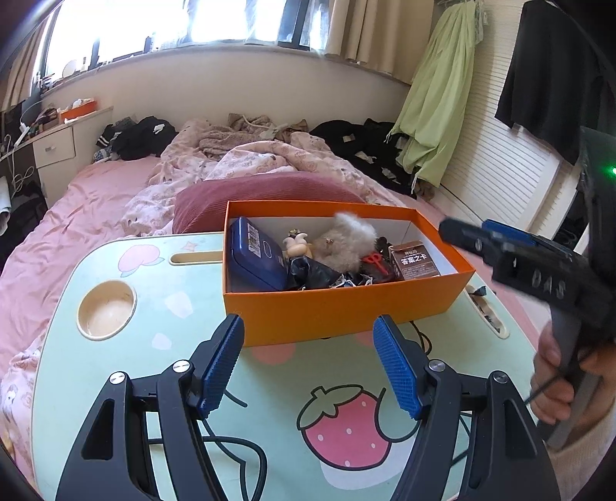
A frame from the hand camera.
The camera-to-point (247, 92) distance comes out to 40 inches.
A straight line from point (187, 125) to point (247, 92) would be 15 inches long.
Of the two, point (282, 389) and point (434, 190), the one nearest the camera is point (282, 389).
